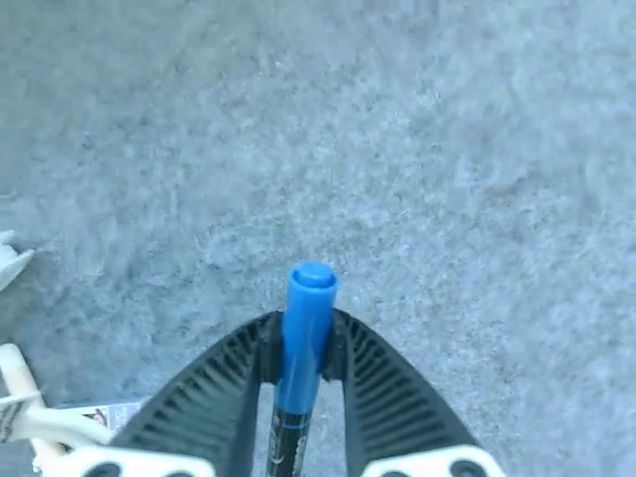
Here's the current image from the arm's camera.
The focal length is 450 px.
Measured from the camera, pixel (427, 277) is 195 millimetres away.
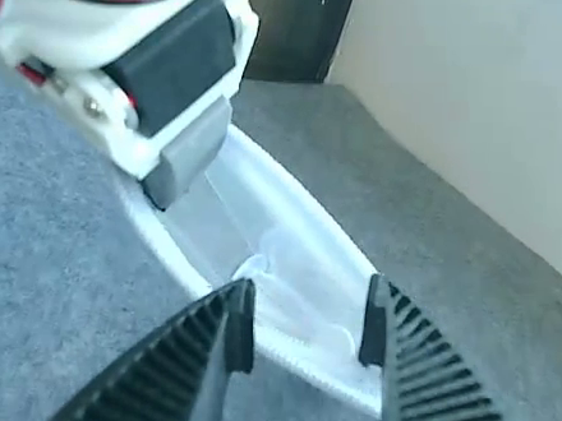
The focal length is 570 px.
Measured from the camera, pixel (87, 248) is 373 millimetres away.
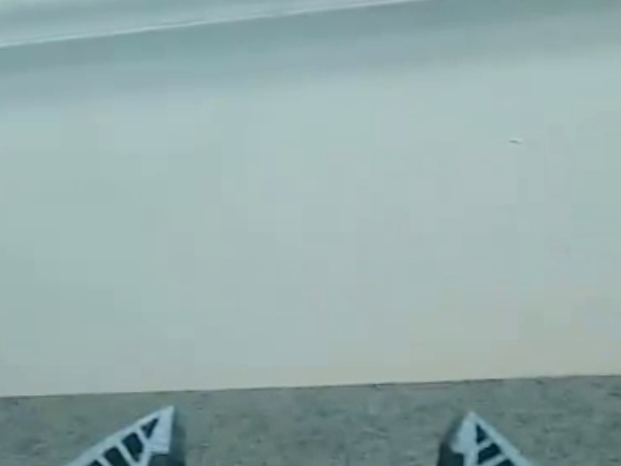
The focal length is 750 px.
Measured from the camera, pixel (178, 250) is 489 millimetres away.
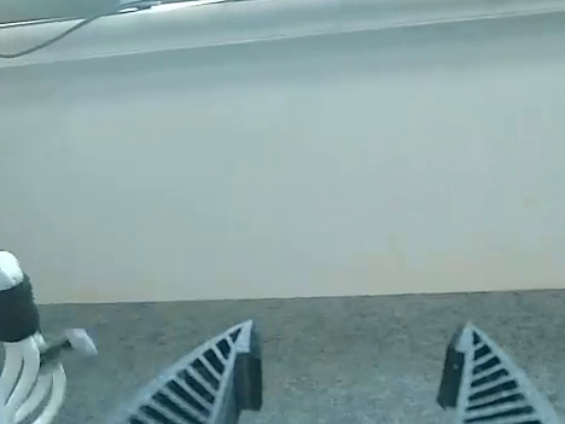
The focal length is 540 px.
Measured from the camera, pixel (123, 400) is 414 millimetres away.
